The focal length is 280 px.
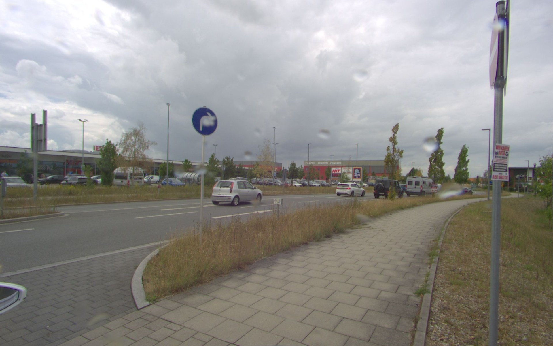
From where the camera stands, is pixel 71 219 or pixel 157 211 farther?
pixel 157 211

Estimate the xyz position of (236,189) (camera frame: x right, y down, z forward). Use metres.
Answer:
(-2.28, 0.61, 16.15)

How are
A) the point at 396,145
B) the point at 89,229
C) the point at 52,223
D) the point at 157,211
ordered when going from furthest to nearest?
the point at 396,145 → the point at 157,211 → the point at 52,223 → the point at 89,229

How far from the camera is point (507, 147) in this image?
2.41 m

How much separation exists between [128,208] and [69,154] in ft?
200

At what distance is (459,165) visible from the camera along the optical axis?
3733 centimetres

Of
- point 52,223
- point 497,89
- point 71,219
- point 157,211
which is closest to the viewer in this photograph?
point 497,89

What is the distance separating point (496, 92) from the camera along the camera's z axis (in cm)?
248

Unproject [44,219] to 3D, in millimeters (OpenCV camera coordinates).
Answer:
(-7938, 1343, 9656)

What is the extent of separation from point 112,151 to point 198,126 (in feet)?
93.4

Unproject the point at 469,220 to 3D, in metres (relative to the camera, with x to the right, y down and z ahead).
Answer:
(7.78, 1.65, 11.44)

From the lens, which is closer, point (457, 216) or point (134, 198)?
point (457, 216)

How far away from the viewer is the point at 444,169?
2928cm

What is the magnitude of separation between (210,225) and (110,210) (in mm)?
7254

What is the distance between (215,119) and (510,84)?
16.8 feet

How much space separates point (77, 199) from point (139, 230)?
1021 centimetres

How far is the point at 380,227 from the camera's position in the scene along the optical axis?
9467 millimetres

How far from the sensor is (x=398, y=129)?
2011cm

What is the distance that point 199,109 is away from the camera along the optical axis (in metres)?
6.03

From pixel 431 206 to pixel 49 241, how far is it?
20715mm

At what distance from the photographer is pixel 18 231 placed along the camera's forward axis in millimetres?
7613

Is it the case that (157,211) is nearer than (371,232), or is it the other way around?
(371,232)

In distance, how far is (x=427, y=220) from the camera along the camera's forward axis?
11.5 metres
